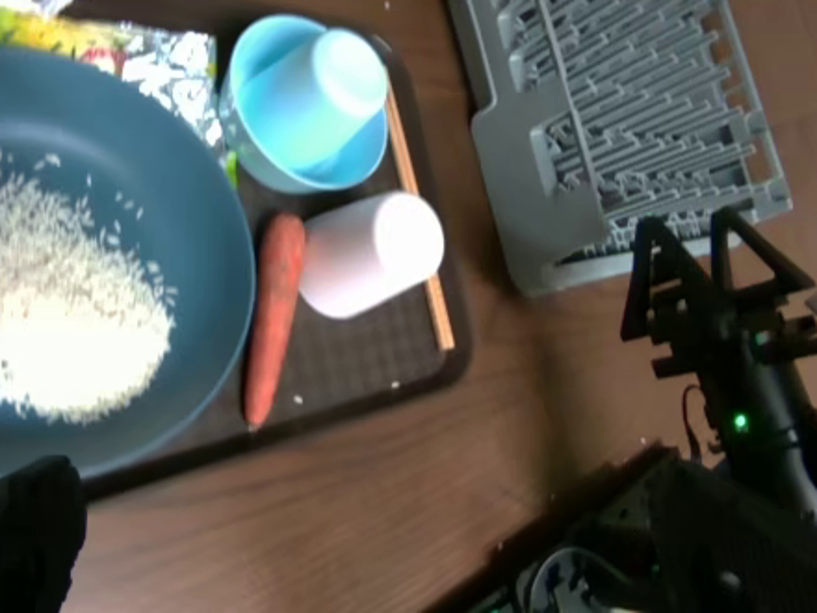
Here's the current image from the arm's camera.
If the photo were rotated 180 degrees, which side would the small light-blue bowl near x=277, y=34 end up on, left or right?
right

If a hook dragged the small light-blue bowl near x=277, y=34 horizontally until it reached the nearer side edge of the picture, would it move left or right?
left

